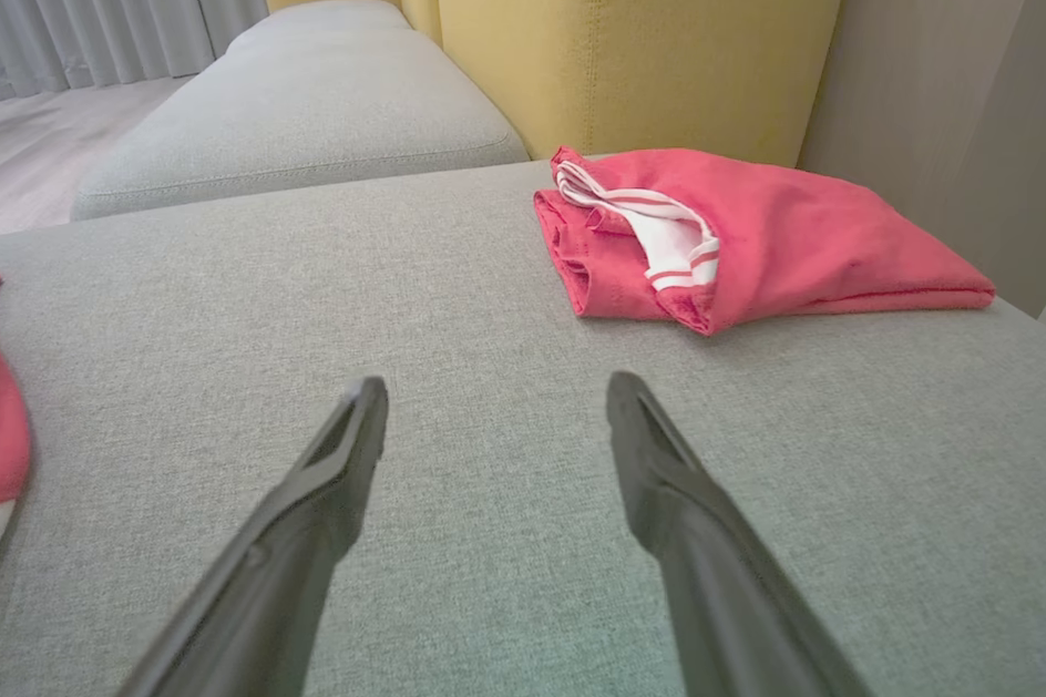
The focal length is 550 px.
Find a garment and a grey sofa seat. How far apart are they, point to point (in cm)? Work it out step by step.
Garment: at (713, 242), depth ≈ 23.0 cm
Grey sofa seat: at (334, 101), depth ≈ 75.3 cm
Difference across the image ≈ 43.0 cm
Depth difference = 75.3 − 23.0 = 52.3 cm
Total distance = √(difference across the image² + depth difference²) = √(43.0² + 52.3²) = 67.7 cm
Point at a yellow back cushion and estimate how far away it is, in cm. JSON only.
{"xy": [638, 14], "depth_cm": 54.8}
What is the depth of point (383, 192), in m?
0.417
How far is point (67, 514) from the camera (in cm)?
18.9
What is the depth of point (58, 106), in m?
2.855
